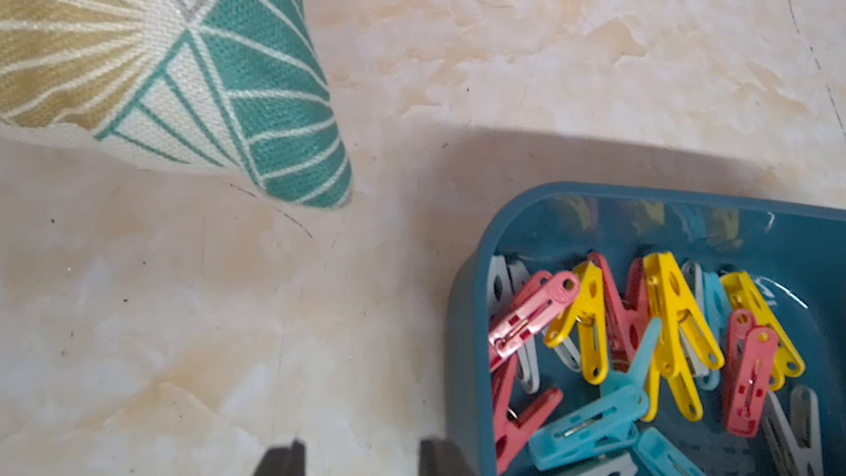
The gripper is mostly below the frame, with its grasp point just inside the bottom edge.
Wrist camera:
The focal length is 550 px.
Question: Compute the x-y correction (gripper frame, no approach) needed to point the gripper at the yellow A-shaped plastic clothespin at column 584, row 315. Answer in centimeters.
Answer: right 11.0; down 9.3

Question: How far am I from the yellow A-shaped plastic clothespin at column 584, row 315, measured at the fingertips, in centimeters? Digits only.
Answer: 20.2

